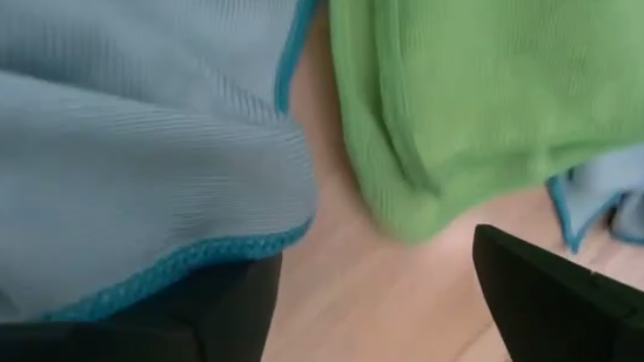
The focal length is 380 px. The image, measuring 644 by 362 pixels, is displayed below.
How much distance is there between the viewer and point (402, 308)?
17.1 cm

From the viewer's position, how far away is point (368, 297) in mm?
159

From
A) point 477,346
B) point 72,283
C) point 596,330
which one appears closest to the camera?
point 596,330

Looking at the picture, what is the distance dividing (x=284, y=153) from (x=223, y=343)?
0.06m

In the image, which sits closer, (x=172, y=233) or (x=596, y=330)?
(x=596, y=330)

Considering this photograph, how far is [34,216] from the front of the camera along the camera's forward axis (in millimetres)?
84

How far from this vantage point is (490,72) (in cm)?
14.0

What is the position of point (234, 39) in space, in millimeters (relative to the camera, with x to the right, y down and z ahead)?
(-23, -37, 101)

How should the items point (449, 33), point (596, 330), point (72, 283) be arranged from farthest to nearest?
point (449, 33) > point (72, 283) > point (596, 330)

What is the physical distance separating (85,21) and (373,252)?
11.8cm

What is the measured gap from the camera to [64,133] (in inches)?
3.15

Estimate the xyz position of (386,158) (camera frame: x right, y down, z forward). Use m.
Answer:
(0.022, -0.008, 0.129)

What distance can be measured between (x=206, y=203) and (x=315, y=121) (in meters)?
0.05

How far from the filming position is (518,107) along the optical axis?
14.8 cm

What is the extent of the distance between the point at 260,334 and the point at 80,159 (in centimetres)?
5.5

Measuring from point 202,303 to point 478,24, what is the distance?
0.13 meters

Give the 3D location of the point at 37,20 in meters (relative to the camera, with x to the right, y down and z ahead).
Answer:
(-0.057, -0.032, 0.079)

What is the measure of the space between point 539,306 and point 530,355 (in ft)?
0.04

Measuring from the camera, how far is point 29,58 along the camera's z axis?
0.08 m

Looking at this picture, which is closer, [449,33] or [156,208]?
[156,208]

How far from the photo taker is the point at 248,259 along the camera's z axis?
0.276 feet

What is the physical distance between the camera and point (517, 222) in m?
0.20

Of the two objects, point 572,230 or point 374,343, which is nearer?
point 374,343
